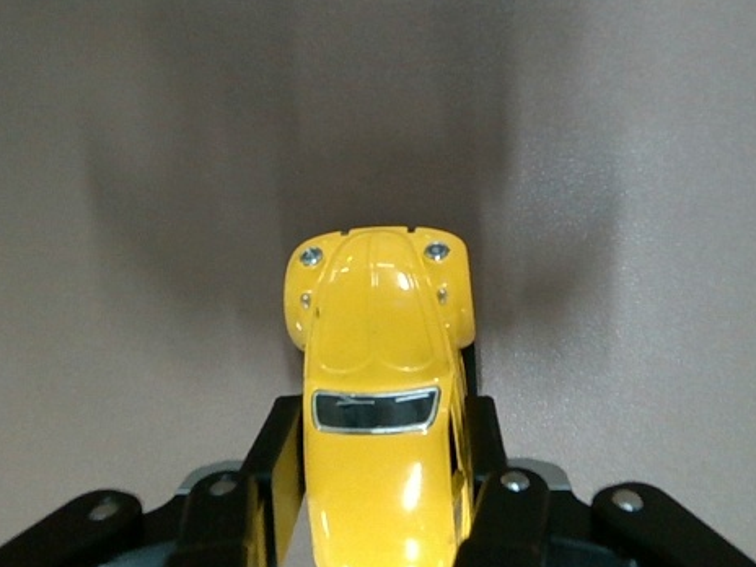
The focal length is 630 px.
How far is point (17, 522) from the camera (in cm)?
18.7
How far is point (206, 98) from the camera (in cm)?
16.5
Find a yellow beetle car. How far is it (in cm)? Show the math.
Position in the image: (378, 307)
Endpoints: (303, 405), (463, 405)
Apparent size = 463 − 303 = 160 px
Actual size ≈ 3.4 cm
Distance = focal length × actual size ÷ apparent size = 630 × 3.4 ÷ 160 = 13.4 cm
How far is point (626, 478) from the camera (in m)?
0.174
